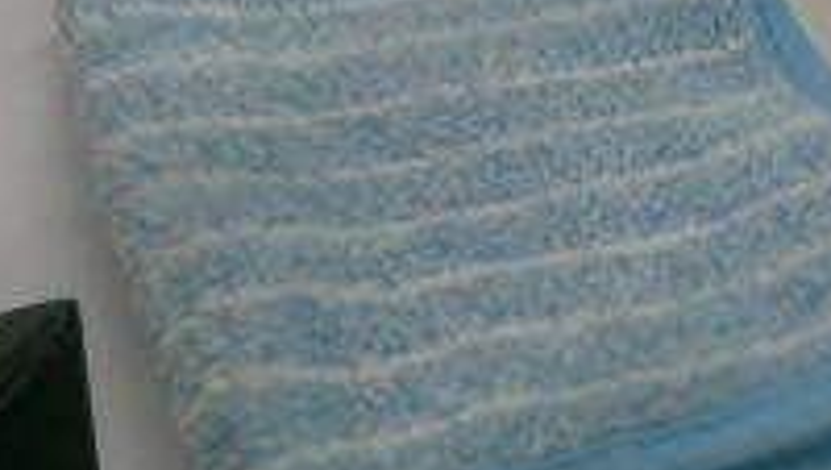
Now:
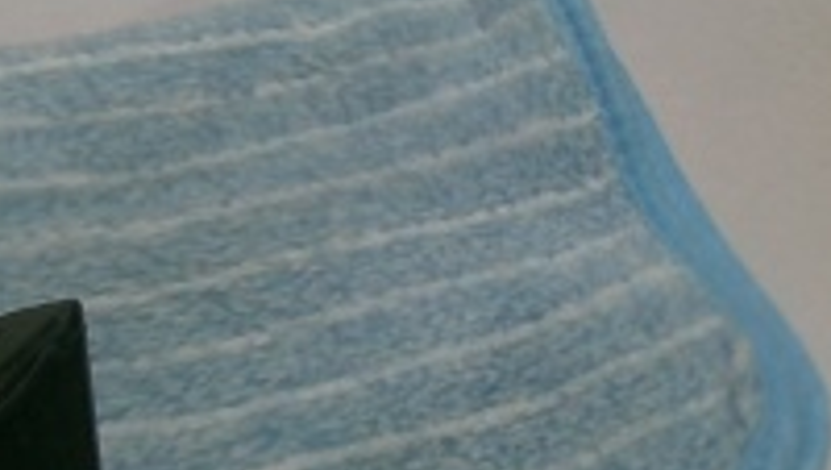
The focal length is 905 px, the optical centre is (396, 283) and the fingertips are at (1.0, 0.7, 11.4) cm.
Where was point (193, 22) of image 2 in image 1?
out of view
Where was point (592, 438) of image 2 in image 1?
[768, 258]
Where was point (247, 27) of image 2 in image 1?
out of view
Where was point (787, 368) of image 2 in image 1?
out of view
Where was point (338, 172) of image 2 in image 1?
[484, 19]
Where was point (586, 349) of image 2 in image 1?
[749, 182]
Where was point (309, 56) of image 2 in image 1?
out of view
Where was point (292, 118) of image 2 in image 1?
out of view
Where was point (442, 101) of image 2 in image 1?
out of view
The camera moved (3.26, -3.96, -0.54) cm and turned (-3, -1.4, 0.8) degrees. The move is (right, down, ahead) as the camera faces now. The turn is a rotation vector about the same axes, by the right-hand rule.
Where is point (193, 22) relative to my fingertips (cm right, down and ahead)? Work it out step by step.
In image 1: out of view, so can't triangulate
Depth ≈ 19.0 cm
Right of the camera = (x - centre x) × depth / focal length = (193 - 396) × 19.0 / 905 = -4.3 cm
Down from the camera = (y - centre y) × depth / focal length = (22 - 283) × 19.0 / 905 = -5.5 cm
Offset = (right, down, depth) - fingertips = (-4.3, -5.5, 19.0) - (1.0, 0.7, 11.4) = (-5.3, -6.2, 7.6) cm
If I closed now, would that point be between the fingertips? no
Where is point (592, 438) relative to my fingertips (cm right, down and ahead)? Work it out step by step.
In image 1: (768, 258)
Lens distortion: small
With the camera's turn undone = (768, 258) rotated by (3, 1.4, -0.8) degrees = (795, 205)
Disparity in y = 205 - 438 = -233 px
Pixels from centre = 205 - 283 = -78 px
Depth = (focal length × move down - pixels from centre × move ahead) / disparity = (905 × (-3.96) - (-78) × (-0.54)) / (-233) = (-3583.8 - 42.12) / (-233) = -3625.92 / (-233) = 15.6 cm
Right of the camera = (x - centre x) × depth / focal length = (592 - 396) × 15.6 / 905 = 3.4 cm
Down from the camera = (y - centre y) × depth / focal length = (438 - 283) × 15.6 / 905 = 2.7 cm
Offset = (right, down, depth) - fingertips = (3.4, 2.7, 15.6) - (1.0, 0.7, 11.4) = (2.4, 2.0, 4.2) cm
If I closed now, would that point be between the fingertips? no
